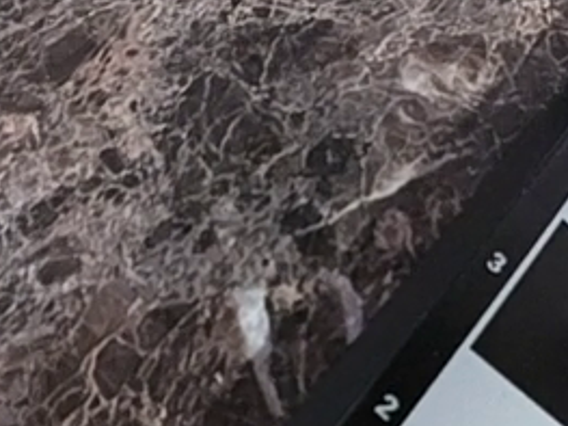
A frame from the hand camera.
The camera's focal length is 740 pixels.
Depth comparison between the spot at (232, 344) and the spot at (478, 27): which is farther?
the spot at (478, 27)
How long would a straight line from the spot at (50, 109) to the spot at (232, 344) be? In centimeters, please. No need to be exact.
6 cm
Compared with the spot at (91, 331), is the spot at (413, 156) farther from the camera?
yes
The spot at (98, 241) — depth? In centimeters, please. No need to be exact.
13 cm
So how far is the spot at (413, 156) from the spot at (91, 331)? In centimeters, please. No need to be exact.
7 cm
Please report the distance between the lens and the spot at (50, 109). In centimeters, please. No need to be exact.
14 cm
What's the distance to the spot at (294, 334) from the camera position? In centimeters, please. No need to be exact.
13 cm
